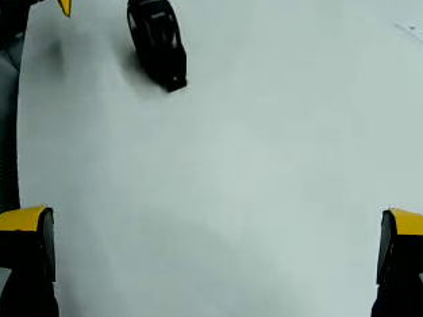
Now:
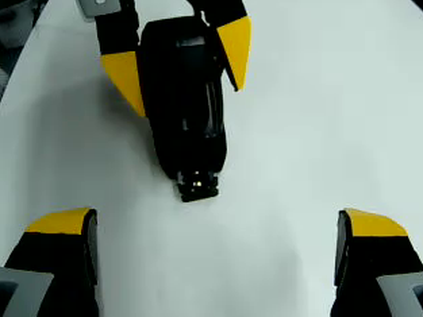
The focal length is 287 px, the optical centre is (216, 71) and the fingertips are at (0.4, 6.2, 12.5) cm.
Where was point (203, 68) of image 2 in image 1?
[165, 9]
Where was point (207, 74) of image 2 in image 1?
[168, 11]
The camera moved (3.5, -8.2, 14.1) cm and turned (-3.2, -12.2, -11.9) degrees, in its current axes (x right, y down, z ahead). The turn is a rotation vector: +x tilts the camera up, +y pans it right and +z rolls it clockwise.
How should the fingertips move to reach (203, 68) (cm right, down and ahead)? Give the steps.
In image 1: (165, 9)
Lens distortion: small
Corrected for the turn = (165, 9) rotated by (3.2, 12.2, 11.9) degrees = (242, -10)
Shift in y = -10 − 68 = -78 px
Pixels from centre = -10 − 71 = -81 px
Depth = (focal length × move down − pixels from centre × move ahead) ÷ shift = (287 × (-8.2) − (-81) × 14.1) ÷ (-78) = (-2353.4 − (-1142.1)) ÷ (-78) = -1211.3 ÷ (-78) = 15.5 cm
Right of the camera = (x − centre x) × depth ÷ focal length = (203 − 216) × 15.5 ÷ 287 = -0.7 cm
Down from the camera = (y − centre y) × depth ÷ focal length = (68 − 71) × 15.5 ÷ 287 = -0.2 cm
Offset = (right, down, depth) − fingertips = (-0.7, -0.2, 15.5) − (0.4, 6.2, 12.5) = (-1.1, -6.4, 3.0) cm
Between the fingers? no
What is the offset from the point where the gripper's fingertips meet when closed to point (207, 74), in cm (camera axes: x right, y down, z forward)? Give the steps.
In image 1: (168, 11)
Lens distortion: small
Corrected for the turn = (168, 11) rotated by (3.2, 12.2, 11.9) degrees = (244, -8)
Shift in y = -8 − 74 = -82 px
Pixels from centre = -8 − 71 = -79 px
Depth = (focal length × move down − pixels from centre × move ahead) ÷ shift = (287 × (-8.2) − (-79) × 14.1) ÷ (-82) = (-2353.4 − (-1113.9)) ÷ (-82) = -1239.5 ÷ (-82) = 15.1 cm
Right of the camera = (x − centre x) × depth ÷ focal length = (207 − 216) × 15.1 ÷ 287 = -0.5 cm
Down from the camera = (y − centre y) × depth ÷ focal length = (74 − 71) × 15.1 ÷ 287 = 0.2 cm
Offset = (right, down, depth) − fingertips = (-0.5, 0.2, 15.1) − (0.4, 6.2, 12.5) = (-0.9, -6.0, 2.6) cm
Between the fingers? no
